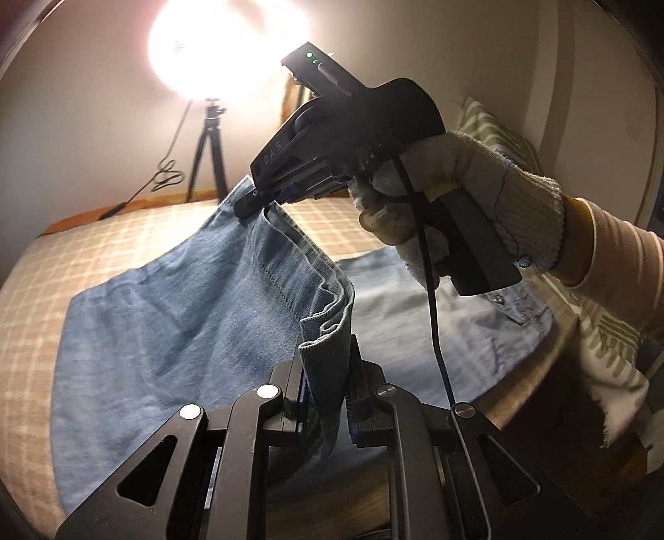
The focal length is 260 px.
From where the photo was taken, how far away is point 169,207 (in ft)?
1.397

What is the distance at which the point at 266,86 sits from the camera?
433 mm

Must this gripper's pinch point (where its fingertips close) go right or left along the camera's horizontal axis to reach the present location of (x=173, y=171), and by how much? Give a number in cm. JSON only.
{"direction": "left", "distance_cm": 32.1}

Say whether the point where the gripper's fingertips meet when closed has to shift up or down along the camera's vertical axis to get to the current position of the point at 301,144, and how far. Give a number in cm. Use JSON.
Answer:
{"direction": "up", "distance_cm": 10.5}

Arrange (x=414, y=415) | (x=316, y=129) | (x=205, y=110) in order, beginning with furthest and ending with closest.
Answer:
(x=205, y=110) → (x=316, y=129) → (x=414, y=415)

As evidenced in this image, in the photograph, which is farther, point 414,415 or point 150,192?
point 150,192

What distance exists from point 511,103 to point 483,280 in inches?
47.80

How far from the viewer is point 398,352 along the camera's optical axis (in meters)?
0.246

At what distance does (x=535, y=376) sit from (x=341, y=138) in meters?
0.370

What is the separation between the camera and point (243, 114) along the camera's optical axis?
0.453 meters

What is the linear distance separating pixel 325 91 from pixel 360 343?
21.9cm

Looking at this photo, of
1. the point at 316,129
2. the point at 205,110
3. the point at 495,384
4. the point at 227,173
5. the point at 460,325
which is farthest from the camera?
the point at 227,173

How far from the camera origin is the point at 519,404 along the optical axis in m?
0.210

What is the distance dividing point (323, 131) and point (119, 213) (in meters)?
0.510

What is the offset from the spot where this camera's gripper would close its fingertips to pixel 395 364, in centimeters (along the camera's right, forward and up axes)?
(6.7, 10.2, -5.2)

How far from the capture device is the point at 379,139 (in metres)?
0.111

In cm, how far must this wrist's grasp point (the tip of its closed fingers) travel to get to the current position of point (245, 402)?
6.6

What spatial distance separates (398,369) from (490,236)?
0.528 feet

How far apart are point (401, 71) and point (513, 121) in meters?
0.724

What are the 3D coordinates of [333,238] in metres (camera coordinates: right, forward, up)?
(0.010, 0.422, 0.062)

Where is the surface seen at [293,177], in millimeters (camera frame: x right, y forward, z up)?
(-23, 162, 66)

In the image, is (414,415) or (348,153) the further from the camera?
(348,153)

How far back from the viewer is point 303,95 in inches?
17.57

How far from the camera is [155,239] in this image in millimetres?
337

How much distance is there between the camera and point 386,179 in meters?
0.127

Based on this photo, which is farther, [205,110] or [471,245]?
[205,110]

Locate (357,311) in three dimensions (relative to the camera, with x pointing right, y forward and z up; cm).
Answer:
(3.4, 28.5, -4.0)
